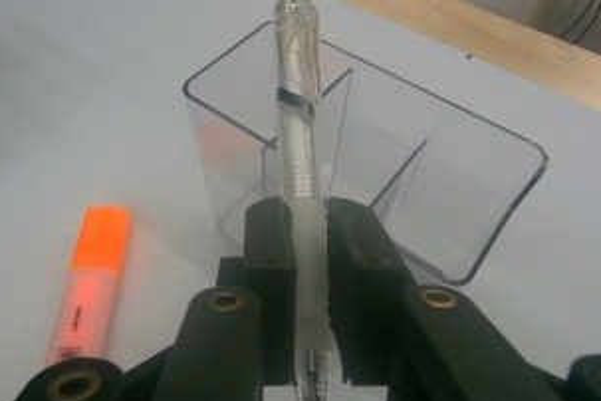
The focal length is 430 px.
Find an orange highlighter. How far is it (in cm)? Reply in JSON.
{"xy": [78, 342], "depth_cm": 20.4}
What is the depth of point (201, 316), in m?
0.071
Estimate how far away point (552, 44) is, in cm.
37.5
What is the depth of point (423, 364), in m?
0.065
